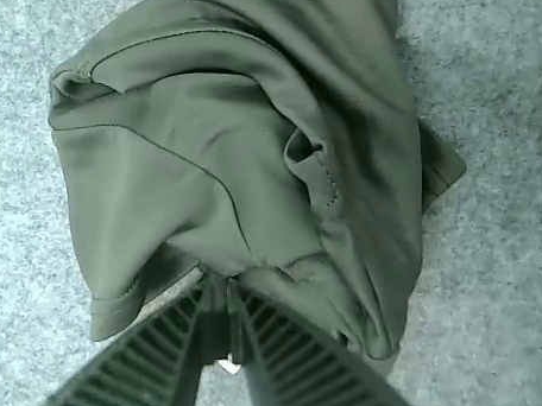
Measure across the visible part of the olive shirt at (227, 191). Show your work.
Physical span ~ 16.8 cm
Edge pixels: (74, 247), (421, 122)
Span in pixels = sqrt((421 - 74)**2 + (247 - 122)**2) = 369 px
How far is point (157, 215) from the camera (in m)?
0.213
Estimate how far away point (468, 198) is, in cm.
24.6
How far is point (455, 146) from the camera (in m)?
0.244
